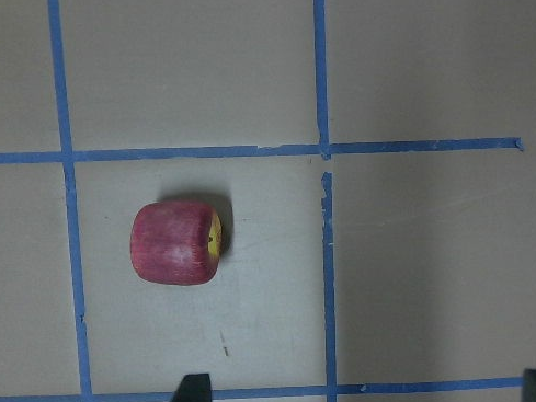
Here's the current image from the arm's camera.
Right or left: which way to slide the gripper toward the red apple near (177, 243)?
left
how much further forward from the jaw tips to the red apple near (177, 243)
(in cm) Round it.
27
